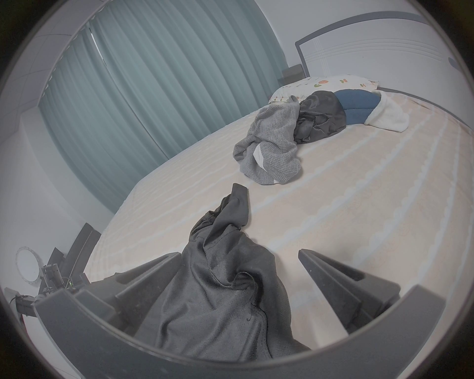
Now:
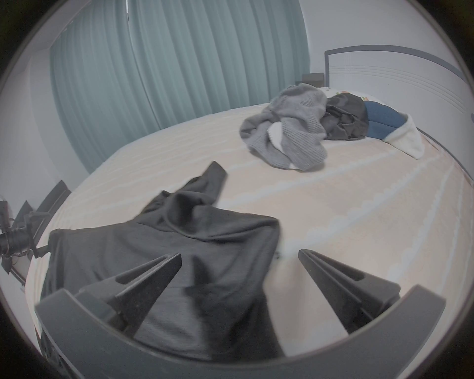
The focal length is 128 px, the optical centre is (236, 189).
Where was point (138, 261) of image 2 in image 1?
[182, 271]
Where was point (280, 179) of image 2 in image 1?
[267, 194]
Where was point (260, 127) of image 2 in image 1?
[247, 150]
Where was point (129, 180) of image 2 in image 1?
[157, 215]
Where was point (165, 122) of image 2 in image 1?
[170, 150]
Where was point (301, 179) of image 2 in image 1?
[282, 191]
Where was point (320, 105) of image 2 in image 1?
[290, 120]
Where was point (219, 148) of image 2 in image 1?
[221, 174]
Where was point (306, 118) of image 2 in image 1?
[276, 141]
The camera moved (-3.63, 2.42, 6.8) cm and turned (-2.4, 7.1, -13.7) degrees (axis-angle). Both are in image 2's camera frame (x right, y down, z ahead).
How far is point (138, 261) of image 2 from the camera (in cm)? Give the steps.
Same point in image 1: (182, 271)
Lens distortion: too large to triangulate
Estimated depth ≈ 10.6 cm
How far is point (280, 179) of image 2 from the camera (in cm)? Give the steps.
Same point in image 1: (267, 194)
Lens distortion: small
With the camera's turn undone = (267, 194) rotated by (2.4, -7.1, 13.7) degrees = (249, 194)
Disparity in x = 249 - 280 = -31 px
Pixels from centre = 249 - 236 = 13 px
Depth = (focal length · move right - pixels from centre · move ahead) / disparity = (128 · (-3.63) - 13 · 6.8) / (-31) = (-464.64 - 88.4) / (-31) = -553.04 / (-31) = 17.8 cm
